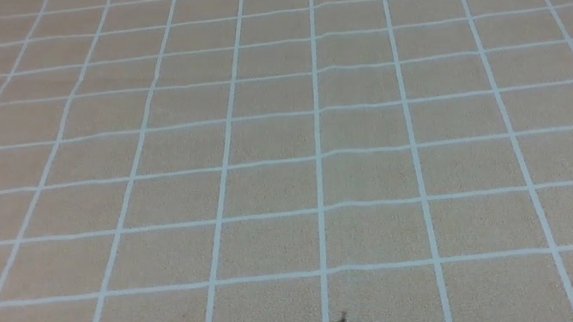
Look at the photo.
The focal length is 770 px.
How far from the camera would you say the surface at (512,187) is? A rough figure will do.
I'd estimate 36 cm.
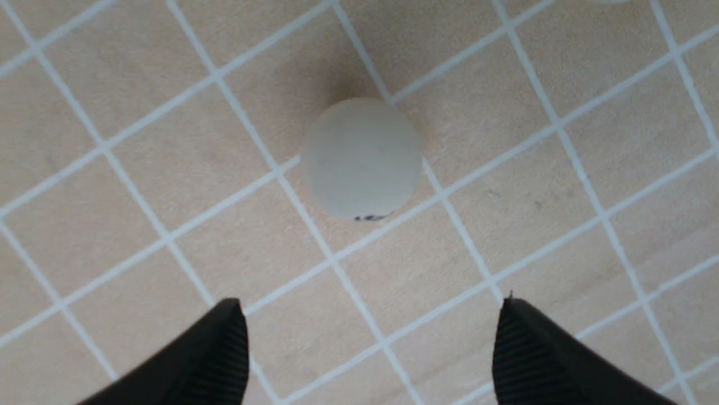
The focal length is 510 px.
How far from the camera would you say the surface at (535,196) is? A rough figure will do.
I'd estimate 19 cm.
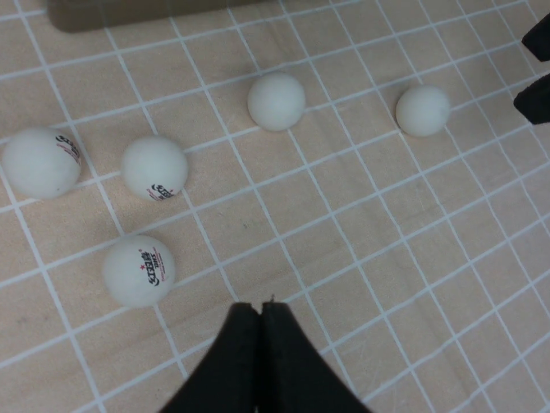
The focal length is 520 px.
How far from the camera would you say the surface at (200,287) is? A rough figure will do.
I'd estimate 32 cm.
